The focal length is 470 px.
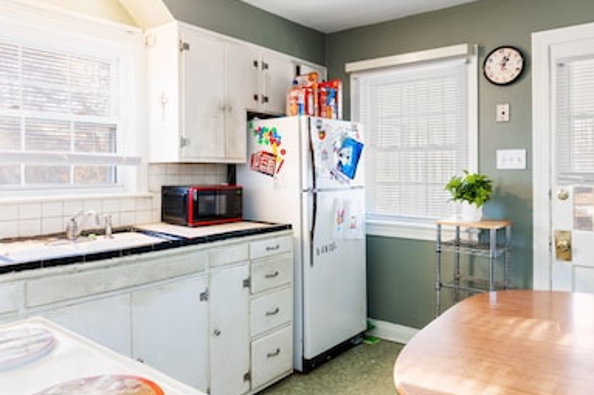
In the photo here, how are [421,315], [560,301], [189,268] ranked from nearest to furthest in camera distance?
[560,301] → [189,268] → [421,315]

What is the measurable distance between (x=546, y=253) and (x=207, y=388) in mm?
2239

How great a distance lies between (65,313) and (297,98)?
205cm

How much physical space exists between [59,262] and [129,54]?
1.53m

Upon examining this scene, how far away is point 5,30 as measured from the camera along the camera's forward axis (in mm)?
2331

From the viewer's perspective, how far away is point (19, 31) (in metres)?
2.39

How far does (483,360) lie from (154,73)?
2456 millimetres

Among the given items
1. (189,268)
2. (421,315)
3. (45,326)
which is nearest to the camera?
(45,326)

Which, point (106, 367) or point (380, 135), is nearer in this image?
point (106, 367)

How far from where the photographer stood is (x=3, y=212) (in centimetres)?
229

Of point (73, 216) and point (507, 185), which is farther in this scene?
point (507, 185)

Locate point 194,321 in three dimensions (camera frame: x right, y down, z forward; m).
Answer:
(-0.53, 0.64, 2.41)

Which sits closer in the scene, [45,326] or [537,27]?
[45,326]

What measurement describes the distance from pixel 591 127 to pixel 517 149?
43 centimetres

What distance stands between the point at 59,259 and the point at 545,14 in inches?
124

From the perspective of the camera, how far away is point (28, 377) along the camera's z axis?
826mm

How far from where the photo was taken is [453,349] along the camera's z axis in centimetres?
142

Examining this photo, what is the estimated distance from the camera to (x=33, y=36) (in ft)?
8.02

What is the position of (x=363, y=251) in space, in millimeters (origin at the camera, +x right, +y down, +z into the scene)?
(505, 413, 3600)

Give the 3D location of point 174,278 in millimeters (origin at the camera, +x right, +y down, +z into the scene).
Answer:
(-608, 398, 2308)

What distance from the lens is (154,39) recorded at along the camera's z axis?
114 inches

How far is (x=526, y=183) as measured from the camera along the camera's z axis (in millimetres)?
3121

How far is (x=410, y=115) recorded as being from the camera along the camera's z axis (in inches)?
143
